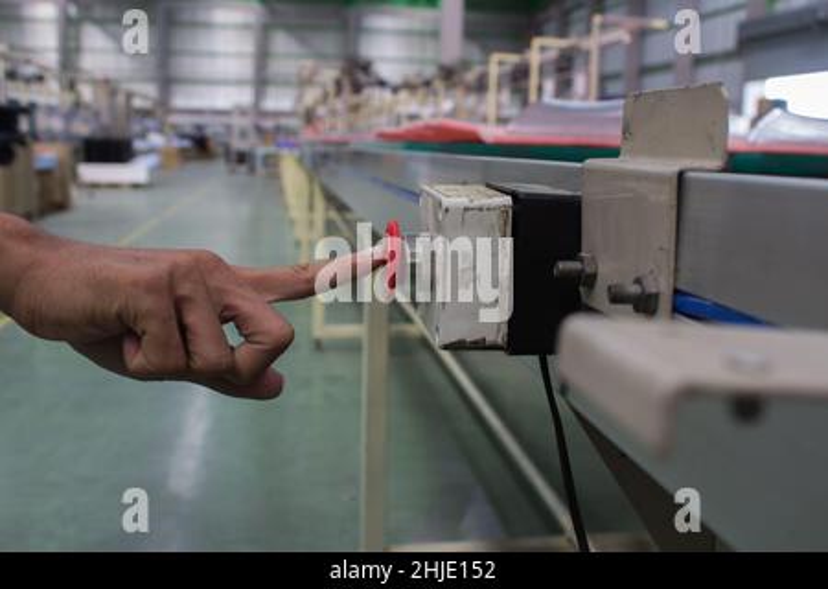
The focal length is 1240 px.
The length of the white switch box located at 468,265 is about 3.3 inches.
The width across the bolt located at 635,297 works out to 0.6 inches.
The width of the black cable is 0.2 inches.
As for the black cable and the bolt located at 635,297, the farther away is the black cable.
